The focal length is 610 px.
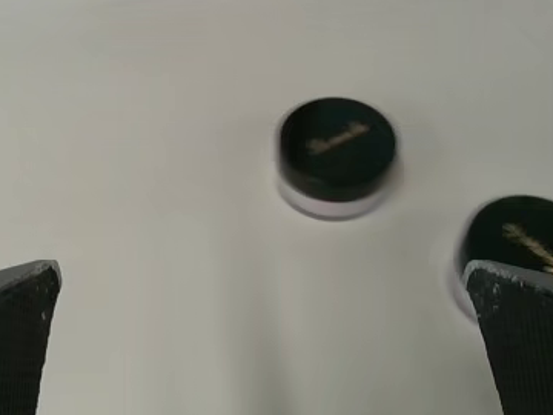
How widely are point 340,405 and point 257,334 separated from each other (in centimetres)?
4.0

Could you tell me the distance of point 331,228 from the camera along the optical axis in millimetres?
256

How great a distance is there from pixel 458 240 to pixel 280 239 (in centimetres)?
7.1

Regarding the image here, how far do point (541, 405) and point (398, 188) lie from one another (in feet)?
0.62

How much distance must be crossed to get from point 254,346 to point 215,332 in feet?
0.05

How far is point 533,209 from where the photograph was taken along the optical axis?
0.23 metres

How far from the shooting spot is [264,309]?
0.23 metres

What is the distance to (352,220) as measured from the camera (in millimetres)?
258

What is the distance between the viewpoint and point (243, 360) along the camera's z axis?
0.22 m

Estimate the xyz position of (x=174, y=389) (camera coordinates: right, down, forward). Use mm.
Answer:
(-37, 65, 212)

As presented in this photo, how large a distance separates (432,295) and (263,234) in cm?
7.1

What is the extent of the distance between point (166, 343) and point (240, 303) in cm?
3.2

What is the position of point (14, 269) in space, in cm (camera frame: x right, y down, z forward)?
(-4.1, 1.0, 9.1)

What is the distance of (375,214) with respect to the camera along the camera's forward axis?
0.26 meters

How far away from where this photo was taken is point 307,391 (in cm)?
21.2

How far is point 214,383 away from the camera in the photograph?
21.4 centimetres

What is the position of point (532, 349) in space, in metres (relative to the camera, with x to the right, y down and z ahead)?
(0.035, 0.020, 0.087)

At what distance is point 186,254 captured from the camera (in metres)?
0.25
